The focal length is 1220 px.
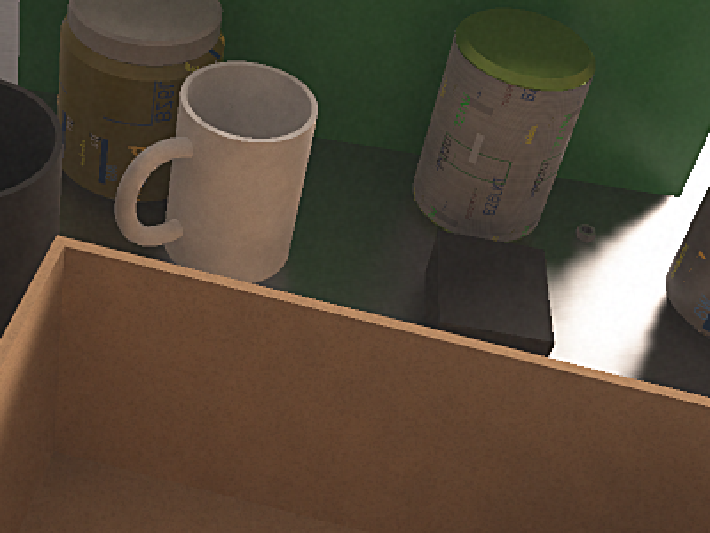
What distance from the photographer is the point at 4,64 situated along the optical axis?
713 millimetres

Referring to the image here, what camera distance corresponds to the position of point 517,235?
26.48 inches

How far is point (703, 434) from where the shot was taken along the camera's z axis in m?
0.448

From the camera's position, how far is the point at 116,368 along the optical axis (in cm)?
47.4

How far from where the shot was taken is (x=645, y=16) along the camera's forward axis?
2.166ft

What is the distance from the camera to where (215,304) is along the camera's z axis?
1.454ft

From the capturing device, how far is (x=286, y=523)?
510 millimetres

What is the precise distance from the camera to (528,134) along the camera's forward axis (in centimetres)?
62.0
